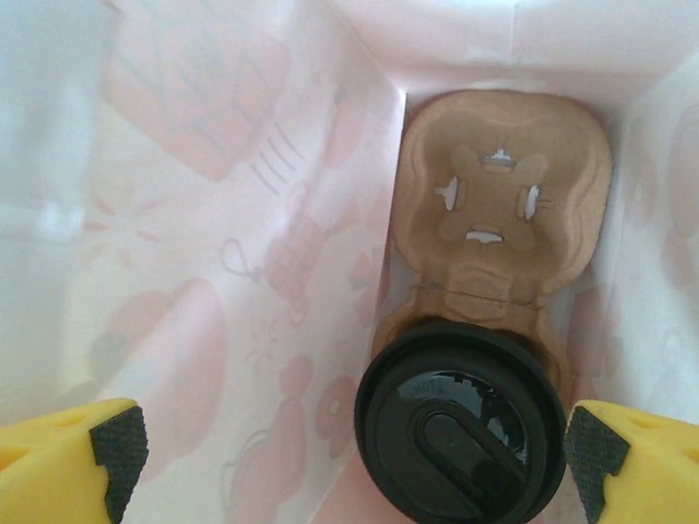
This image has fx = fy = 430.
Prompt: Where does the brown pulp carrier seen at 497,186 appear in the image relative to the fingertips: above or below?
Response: The brown pulp carrier seen at 497,186 appears above the fingertips in the image.

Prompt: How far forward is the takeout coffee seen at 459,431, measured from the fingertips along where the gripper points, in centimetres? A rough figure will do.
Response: Looks like 5 centimetres.

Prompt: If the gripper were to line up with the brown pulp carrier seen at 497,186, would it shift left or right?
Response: Right, no doubt.

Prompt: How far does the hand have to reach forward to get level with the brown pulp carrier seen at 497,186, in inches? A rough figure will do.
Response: Something like 7 inches.

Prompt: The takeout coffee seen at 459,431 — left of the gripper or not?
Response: no

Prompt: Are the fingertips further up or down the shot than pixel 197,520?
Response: In the shot, the fingertips appear further up.

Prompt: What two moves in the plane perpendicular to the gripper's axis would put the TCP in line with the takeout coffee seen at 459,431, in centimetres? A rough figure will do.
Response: It's 4 centimetres to the right and 6 centimetres down.

